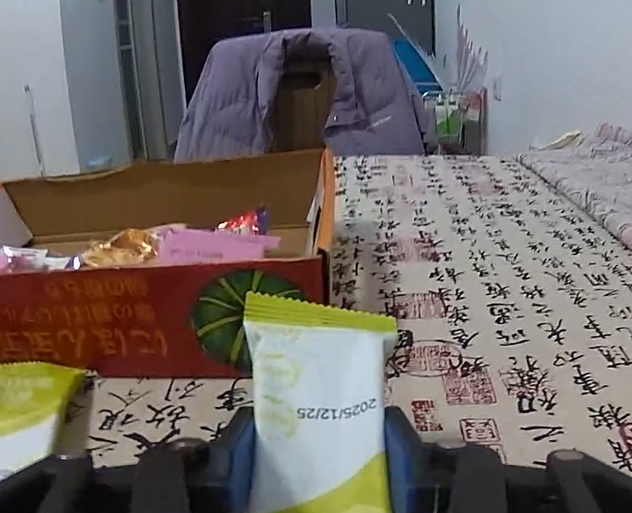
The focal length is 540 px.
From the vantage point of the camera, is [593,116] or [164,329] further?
[593,116]

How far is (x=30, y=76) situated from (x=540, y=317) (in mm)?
2984

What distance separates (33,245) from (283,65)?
87.1 centimetres

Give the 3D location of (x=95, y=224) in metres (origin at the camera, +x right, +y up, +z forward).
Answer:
(-0.213, 0.033, 0.493)

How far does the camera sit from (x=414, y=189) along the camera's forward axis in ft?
1.95

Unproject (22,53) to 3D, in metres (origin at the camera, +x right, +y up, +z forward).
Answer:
(-1.593, 1.132, 2.491)

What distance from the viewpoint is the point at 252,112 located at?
1.25 metres

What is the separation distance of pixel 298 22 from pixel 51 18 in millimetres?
2552

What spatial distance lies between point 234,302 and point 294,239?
0.20m

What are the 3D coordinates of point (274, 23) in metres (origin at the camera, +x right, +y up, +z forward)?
(-0.371, 2.087, 4.504)

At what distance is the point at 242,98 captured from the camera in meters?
1.24

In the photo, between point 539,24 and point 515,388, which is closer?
point 515,388

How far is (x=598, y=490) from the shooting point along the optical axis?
0.240 feet

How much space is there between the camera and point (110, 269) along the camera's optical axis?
0.839 ft

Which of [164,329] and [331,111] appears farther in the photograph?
[331,111]

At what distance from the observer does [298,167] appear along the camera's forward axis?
0.47m

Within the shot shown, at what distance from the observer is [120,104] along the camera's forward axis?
3.38m

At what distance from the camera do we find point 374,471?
0.380 feet

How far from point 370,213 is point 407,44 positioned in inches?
91.84

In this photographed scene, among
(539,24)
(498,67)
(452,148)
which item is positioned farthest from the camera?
(452,148)

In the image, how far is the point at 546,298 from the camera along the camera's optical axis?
1.143 ft

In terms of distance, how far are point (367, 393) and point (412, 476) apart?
0.144ft

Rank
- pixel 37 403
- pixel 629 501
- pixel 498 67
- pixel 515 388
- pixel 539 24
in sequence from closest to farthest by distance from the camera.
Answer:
pixel 629 501 < pixel 37 403 < pixel 515 388 < pixel 539 24 < pixel 498 67
